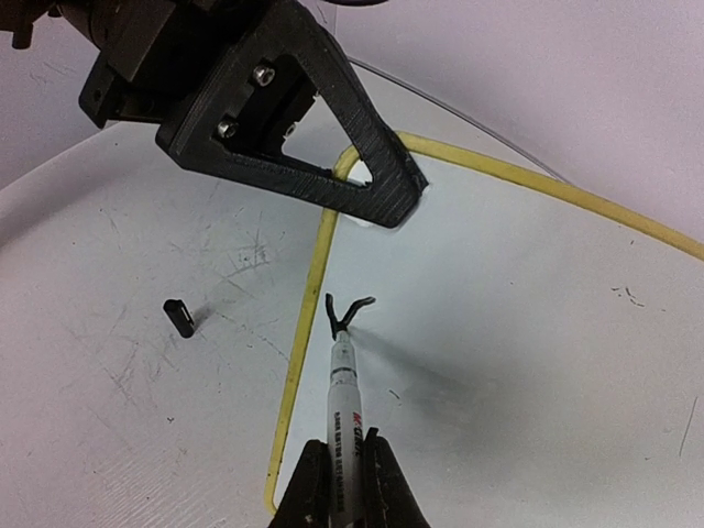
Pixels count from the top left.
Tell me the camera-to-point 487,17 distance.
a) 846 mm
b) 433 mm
b) 433 mm
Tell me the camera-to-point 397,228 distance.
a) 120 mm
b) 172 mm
a) 120 mm
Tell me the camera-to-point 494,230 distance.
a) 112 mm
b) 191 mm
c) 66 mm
a) 112 mm
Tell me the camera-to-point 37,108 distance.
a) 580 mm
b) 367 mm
b) 367 mm
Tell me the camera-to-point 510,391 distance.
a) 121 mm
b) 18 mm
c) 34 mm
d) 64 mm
a) 121 mm
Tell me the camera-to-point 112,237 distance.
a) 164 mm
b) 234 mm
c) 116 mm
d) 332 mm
d) 332 mm
